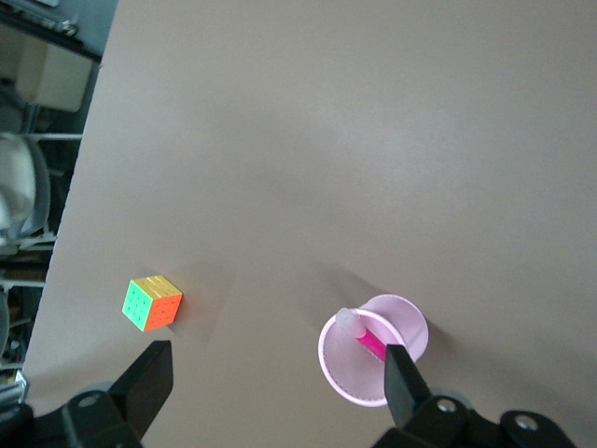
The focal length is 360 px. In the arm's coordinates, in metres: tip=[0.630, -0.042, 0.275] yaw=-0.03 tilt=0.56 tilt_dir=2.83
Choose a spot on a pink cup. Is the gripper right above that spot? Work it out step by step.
Pink cup: at (395, 313)
Spot straight below the gripper: (421, 293)
Offset right in the picture ≈ -0.016 m
Offset up in the picture ≈ -0.014 m
Picture right, in the arm's axes = (cos(yaw), sin(yaw)) = (cos(-0.03), sin(-0.03)) = (1.000, -0.030)
Picture up, in the arm's axes = (-sin(yaw), cos(yaw)) = (0.030, 1.000)
Move = offset right × picture right + offset up × picture up = -0.016 × (1.000, -0.030) + (-0.014) × (0.030, 1.000) = (-0.016, -0.014) m
Target = tip + move = (0.630, -0.042) + (-0.016, -0.014) = (0.614, -0.056) m
Length of the move = √((-0.016)² + (-0.014)²) = 0.021 m
Lined up (within 0.02 m)? 0.021 ≥ 0.02, so no
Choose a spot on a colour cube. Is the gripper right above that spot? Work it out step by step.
Colour cube: at (152, 302)
Spot straight below the gripper: (421, 293)
Offset right in the picture ≈ -0.383 m
Offset up in the picture ≈ -0.025 m
Picture right, in the arm's axes = (cos(yaw), sin(yaw)) = (cos(-0.03), sin(-0.03)) = (1.000, -0.030)
Picture up, in the arm's axes = (-sin(yaw), cos(yaw)) = (0.030, 1.000)
Move = offset right × picture right + offset up × picture up = -0.383 × (1.000, -0.030) + (-0.025) × (0.030, 1.000) = (-0.384, -0.014) m
Target = tip + move = (0.630, -0.042) + (-0.384, -0.014) = (0.246, -0.056) m
Length of the move = √((-0.384)² + (-0.014)²) = 0.384 m
Lined up (within 0.02 m)? 0.384 ≥ 0.02, so no
